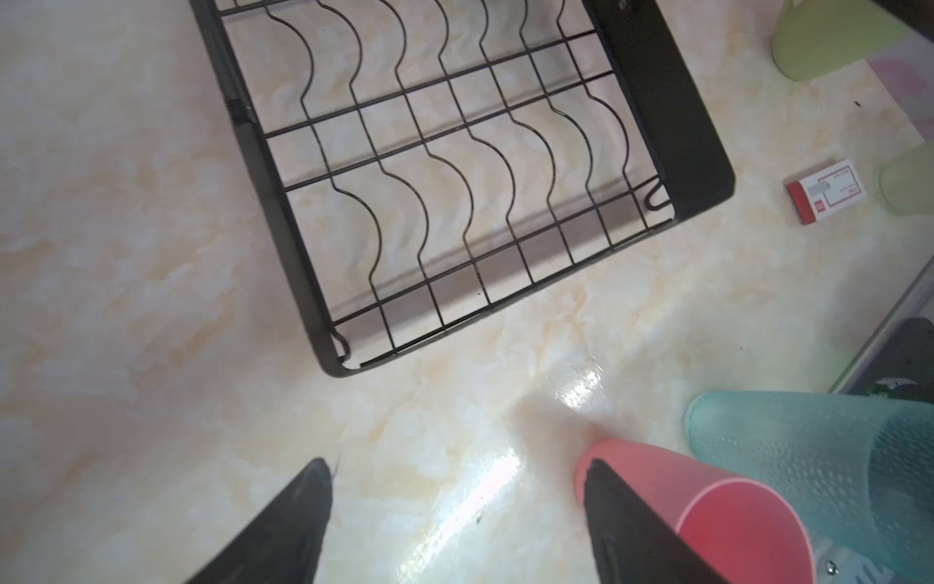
- If the left and right halves of the photo were swapped, would the teal tumbler near (841, 453) end up in the left half?
- Yes
- Suppose a grasp at the current spot misses the teal tumbler near (841, 453). Seen from the camera, which side of the teal tumbler near (841, 453) did the empty grasp land on, left or right?
- Left
